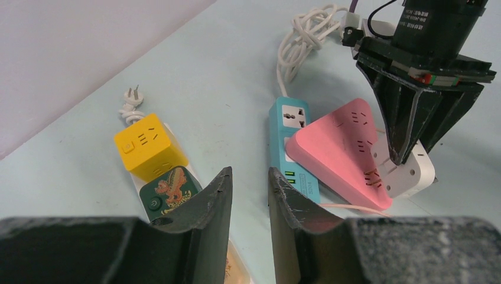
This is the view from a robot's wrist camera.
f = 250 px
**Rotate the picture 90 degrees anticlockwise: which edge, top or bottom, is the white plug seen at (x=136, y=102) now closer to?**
Bottom

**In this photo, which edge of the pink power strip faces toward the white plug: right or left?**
Left

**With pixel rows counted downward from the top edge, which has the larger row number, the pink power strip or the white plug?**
The pink power strip

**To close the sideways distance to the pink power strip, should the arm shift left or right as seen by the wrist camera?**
Right

